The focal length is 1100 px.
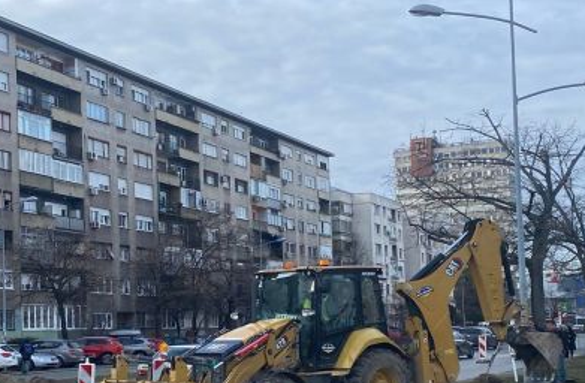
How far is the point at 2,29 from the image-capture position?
70.5m

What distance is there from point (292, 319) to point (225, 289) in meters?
58.4

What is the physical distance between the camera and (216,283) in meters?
75.7

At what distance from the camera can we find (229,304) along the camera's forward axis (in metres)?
75.9

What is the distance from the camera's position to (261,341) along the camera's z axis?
16554 mm

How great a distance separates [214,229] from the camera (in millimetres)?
79152

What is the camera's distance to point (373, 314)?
18.2 meters

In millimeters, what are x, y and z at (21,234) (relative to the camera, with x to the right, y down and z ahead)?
(-16867, 2624, 67644)

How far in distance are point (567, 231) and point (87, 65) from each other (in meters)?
51.7

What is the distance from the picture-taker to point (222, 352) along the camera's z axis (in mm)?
16350

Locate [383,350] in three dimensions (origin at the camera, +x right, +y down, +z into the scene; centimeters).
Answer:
(147, 259, 1793)

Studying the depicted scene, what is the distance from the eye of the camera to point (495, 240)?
2065 cm

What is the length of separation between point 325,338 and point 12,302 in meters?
53.0

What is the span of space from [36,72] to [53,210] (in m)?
9.16

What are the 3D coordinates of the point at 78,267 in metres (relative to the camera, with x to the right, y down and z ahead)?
(-12.64, 4.44, 64.29)

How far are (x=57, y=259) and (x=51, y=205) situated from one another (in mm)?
10998

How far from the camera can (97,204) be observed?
256ft
